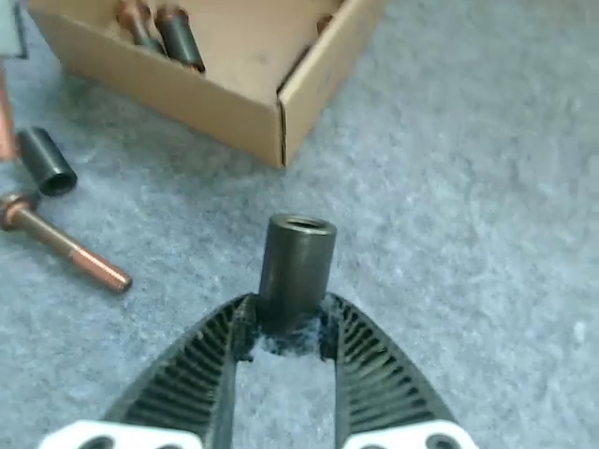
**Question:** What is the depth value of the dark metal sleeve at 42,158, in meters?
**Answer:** ~0.207m.

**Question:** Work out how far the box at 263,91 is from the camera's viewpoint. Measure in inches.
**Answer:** ~9.7in.

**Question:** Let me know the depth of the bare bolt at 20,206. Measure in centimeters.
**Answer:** ~19.9cm.

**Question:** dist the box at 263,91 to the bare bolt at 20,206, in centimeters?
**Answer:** ~13.8cm.

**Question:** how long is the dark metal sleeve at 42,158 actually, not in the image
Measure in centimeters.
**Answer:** ~3.7cm.

